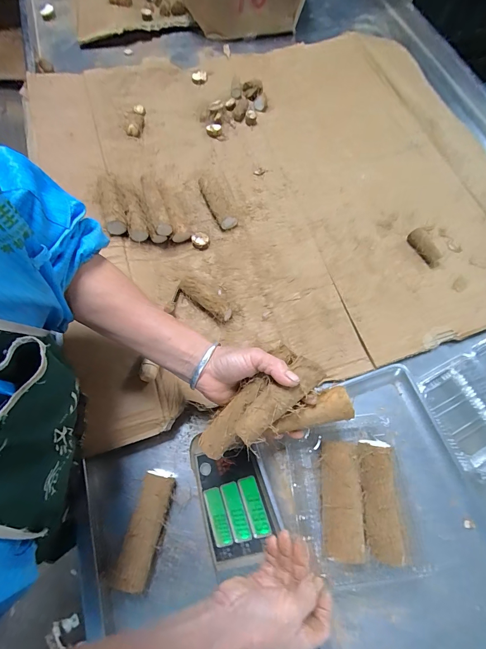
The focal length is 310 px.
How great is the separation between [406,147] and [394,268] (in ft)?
1.084

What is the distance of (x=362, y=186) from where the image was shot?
2.230ft

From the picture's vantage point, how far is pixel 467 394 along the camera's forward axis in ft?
1.816

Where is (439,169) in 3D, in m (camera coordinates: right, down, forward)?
(0.440, -0.346, 0.702)

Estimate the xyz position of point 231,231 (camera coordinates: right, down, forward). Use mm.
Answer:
(-24, -192, 650)

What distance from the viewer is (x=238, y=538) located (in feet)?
1.380

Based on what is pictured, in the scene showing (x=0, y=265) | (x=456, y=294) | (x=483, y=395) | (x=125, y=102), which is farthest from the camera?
(x=125, y=102)

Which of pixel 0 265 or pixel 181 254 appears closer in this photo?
pixel 0 265

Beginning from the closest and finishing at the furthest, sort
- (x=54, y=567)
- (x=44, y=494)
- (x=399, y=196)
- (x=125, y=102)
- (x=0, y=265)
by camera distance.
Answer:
(x=0, y=265) → (x=44, y=494) → (x=399, y=196) → (x=125, y=102) → (x=54, y=567)

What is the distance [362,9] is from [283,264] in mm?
991

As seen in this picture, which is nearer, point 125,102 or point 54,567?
point 125,102

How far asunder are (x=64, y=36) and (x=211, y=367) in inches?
41.80

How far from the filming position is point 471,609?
1.143ft

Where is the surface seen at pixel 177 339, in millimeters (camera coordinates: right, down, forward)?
(-74, 17, 356)

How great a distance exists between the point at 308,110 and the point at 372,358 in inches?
25.04

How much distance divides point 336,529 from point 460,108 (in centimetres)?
101.8

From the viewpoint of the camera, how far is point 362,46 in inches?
33.52

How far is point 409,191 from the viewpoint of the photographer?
68.4 centimetres

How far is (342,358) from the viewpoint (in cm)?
56.3

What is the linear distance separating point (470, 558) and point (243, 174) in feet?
2.456

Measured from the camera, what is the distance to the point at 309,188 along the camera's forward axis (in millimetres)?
687

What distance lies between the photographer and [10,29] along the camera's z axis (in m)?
1.793

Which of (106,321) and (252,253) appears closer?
(106,321)
